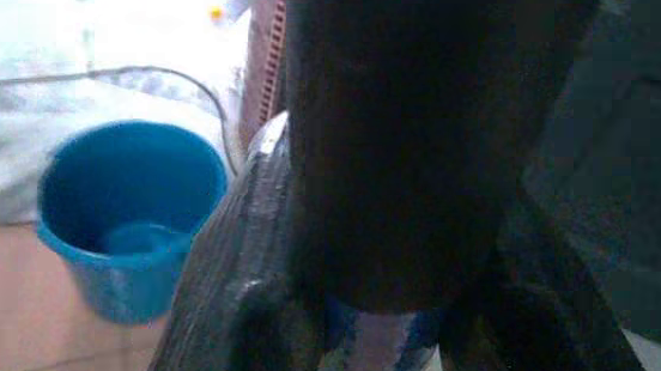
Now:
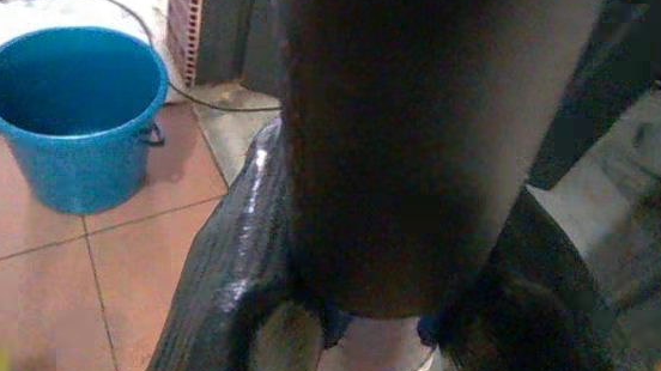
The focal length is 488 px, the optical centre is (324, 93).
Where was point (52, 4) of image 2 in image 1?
[136, 81]
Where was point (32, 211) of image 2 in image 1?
[76, 317]
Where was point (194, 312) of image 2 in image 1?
on the gripper
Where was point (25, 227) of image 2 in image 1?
[65, 337]
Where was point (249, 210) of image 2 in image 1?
on the gripper
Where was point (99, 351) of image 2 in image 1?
out of view
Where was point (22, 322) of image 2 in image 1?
out of view
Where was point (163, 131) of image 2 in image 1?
hidden
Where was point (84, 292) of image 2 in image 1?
out of view
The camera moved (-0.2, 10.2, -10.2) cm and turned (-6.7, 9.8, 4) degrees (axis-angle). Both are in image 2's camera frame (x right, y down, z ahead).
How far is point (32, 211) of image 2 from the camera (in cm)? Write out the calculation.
In image 1: (76, 317)
Lens distortion: small
Corrected for the turn = (76, 317) rotated by (6.7, -9.8, -4) degrees = (-8, 291)
Shift in y = 291 − 211 = 80 px
Pixels from centre = 291 − 93 = 198 px
Depth = (focal length × move down − pixels from centre × move ahead) ÷ shift = (488 × 10.2 − 198 × (-10.2)) ÷ 80 = (4977.6 − (-2019.6)) ÷ 80 = 6997.2 ÷ 80 = 87.5 cm
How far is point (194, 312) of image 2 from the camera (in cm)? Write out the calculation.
In image 1: it moves with the camera, so can't triangulate
Estimated depth ≈ 5.6 cm
